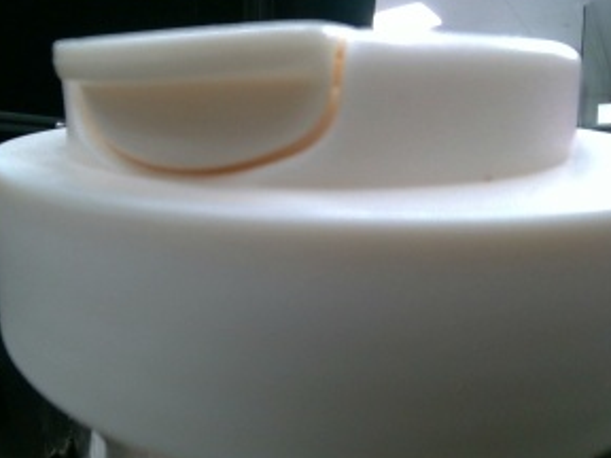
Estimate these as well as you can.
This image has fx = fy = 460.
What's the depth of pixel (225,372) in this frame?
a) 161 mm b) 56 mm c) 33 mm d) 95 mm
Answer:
b
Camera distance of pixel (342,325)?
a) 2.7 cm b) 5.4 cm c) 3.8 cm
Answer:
b
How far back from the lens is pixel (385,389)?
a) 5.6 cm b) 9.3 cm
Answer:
a
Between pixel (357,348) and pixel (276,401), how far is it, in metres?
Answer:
0.012 m.
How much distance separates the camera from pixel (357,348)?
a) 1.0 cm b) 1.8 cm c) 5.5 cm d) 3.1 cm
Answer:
c
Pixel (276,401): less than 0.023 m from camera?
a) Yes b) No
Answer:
b
